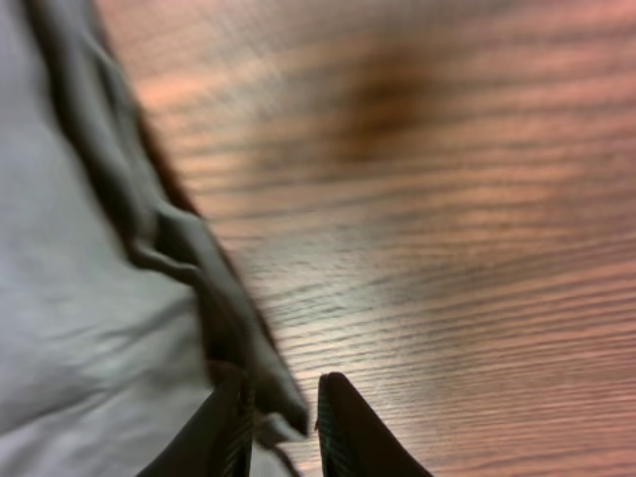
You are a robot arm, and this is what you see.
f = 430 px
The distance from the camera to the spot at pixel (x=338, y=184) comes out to 13.1 cm.
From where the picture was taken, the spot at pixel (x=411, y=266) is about 14.3 cm away.
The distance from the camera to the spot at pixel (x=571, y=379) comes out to 16.1 cm.
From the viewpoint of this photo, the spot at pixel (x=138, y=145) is 12.7 cm away.
